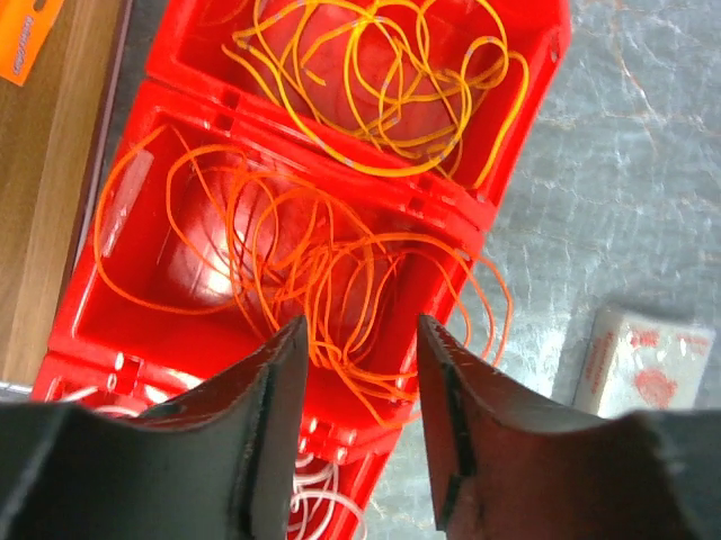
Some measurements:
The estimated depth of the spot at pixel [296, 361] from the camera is 12.0 centimeters.
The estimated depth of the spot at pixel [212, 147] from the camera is 20.4 centimeters.
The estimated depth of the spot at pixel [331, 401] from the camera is 22.2 centimeters.
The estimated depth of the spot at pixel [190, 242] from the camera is 25.5 centimeters.
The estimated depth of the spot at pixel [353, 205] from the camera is 25.6 centimeters.
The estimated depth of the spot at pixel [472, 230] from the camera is 22.1 centimeters.
